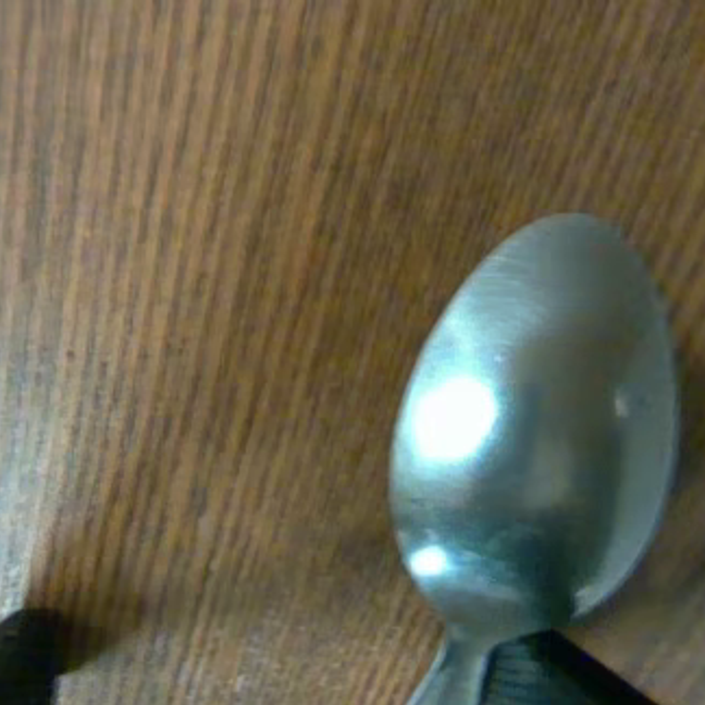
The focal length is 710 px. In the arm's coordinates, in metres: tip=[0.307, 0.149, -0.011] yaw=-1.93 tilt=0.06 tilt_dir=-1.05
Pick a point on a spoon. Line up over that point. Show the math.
Spoon: pixel (536, 436)
Spot straight below the gripper: (267, 633)
Error right in the image ≈ 0.028 m
Error up in the image ≈ 0.035 m
Image right, in the arm's axes = (cos(yaw), sin(yaw)) = (cos(-1.93), sin(-1.93)) = (-0.352, -0.936)
Image up, in the arm's axes = (-sin(yaw), cos(yaw)) = (0.936, -0.352)
Move = error right × image right + error up × image up = 0.028 × (-0.352, -0.936) + 0.035 × (0.936, -0.352) = (0.023, -0.039) m
Goal = tip + move = (0.307, 0.149) + (0.023, -0.039) = (0.330, 0.110) m
Length of the move = √(0.023² + (-0.039)²) = 0.045 m
Lined up already (within 0.02 m)? 0.045 ≥ 0.02, so no
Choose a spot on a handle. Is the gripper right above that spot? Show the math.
Handle: pixel (449, 697)
Spot straight below the gripper: (267, 633)
Error right in the image ≈ 0.025 m
Error up in the image ≈ -0.008 m
Image right, in the arm's axes = (cos(yaw), sin(yaw)) = (cos(-1.93), sin(-1.93)) = (-0.352, -0.936)
Image up, in the arm's axes = (-sin(yaw), cos(yaw)) = (0.936, -0.352)
Move = error right × image right + error up × image up = 0.025 × (-0.352, -0.936) + (-0.008) × (0.936, -0.352) = (-0.016, -0.021) m
Goal = tip + move = (0.307, 0.149) + (-0.016, -0.021) = (0.291, 0.128) m
Length of the move = √((-0.016)² + (-0.021)²) = 0.026 m
Lined up (within 0.02 m)? 0.026 ≥ 0.02, so no
